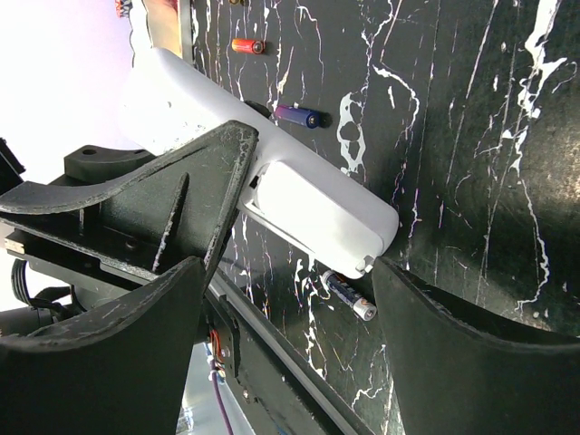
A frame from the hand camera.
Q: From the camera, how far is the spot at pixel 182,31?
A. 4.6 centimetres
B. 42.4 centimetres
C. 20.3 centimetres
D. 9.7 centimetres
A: B. 42.4 centimetres
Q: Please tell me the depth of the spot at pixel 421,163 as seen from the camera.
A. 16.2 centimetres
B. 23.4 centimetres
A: A. 16.2 centimetres
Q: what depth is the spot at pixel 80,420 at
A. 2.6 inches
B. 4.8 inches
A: A. 2.6 inches
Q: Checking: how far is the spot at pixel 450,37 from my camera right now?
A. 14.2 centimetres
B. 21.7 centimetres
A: A. 14.2 centimetres
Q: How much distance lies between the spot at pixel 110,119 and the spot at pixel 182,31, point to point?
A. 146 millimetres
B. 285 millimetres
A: B. 285 millimetres
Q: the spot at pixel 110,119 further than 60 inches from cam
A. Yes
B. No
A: B. No
